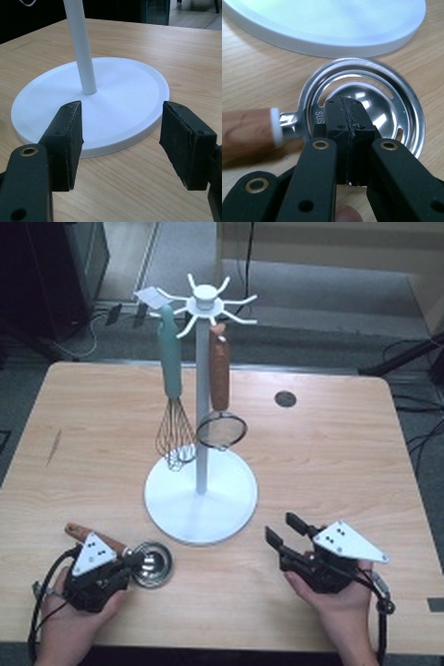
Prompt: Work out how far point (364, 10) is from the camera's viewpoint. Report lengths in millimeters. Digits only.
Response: 179

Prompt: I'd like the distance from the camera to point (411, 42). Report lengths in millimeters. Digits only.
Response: 184

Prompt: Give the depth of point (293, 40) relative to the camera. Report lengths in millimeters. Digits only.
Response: 140

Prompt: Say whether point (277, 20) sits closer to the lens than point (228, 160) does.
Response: nope

